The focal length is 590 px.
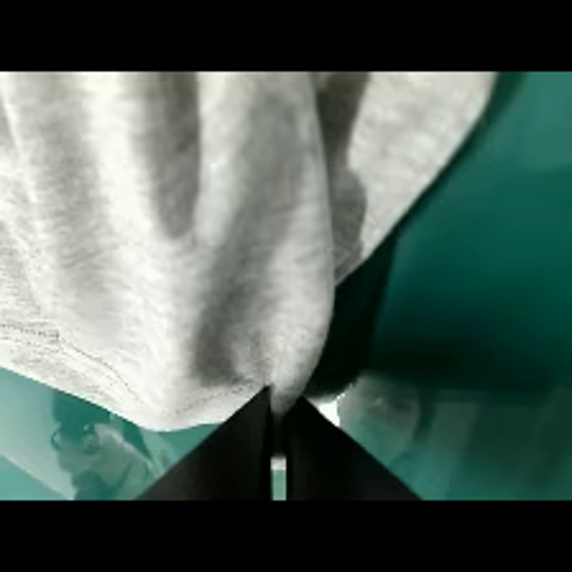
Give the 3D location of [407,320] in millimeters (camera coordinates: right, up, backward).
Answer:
(33, -1, -121)

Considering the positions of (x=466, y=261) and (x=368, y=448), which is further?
(x=368, y=448)

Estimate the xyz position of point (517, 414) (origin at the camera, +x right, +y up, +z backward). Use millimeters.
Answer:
(55, -20, -120)

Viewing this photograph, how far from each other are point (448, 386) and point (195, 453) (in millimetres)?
56

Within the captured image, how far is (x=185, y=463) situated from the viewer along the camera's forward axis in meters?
0.118

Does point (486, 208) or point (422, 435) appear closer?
point (486, 208)

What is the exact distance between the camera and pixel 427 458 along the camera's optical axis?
140 millimetres

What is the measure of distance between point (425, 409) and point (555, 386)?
29 millimetres

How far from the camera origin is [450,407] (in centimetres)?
12.8

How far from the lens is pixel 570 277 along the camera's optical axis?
0.099 meters

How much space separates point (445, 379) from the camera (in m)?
0.124

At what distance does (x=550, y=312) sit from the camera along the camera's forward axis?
0.104m

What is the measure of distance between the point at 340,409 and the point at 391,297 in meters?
0.039

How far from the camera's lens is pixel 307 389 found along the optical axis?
0.489 feet

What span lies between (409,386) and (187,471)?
53 mm

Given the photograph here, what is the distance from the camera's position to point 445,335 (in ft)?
0.388

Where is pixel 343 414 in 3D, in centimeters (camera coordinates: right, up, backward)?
(2.4, -2.5, -14.7)

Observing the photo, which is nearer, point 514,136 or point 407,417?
point 514,136

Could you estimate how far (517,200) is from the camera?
0.096 meters

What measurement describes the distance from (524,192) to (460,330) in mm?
31
